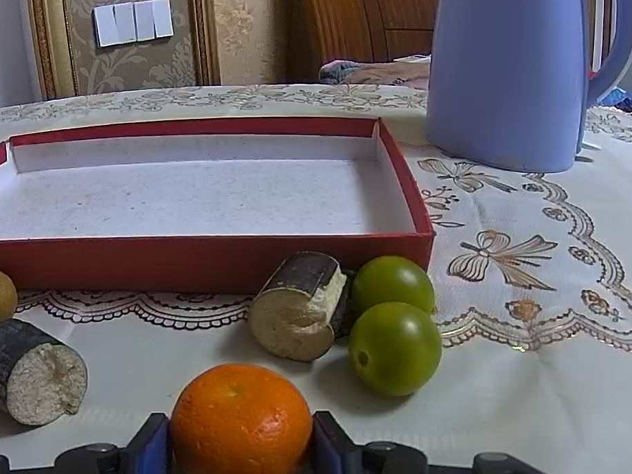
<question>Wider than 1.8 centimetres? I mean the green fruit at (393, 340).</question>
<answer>yes</answer>
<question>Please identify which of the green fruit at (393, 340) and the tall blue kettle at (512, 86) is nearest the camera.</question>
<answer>the green fruit</answer>
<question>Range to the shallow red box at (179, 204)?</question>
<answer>about 33.6 centimetres</answer>
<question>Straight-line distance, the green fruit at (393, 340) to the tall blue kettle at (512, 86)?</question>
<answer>about 30.9 centimetres</answer>
